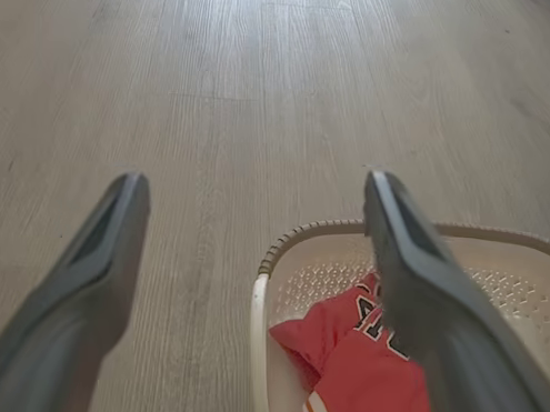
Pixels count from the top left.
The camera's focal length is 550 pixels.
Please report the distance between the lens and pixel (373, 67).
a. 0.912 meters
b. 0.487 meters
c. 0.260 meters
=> a
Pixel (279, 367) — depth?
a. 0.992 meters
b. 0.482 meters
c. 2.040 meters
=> b
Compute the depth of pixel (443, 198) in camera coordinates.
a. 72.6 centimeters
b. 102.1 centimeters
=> a
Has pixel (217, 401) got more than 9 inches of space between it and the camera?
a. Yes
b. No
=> a
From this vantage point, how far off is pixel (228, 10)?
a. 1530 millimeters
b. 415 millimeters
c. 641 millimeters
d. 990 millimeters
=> d
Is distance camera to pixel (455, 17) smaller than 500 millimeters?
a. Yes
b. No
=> b
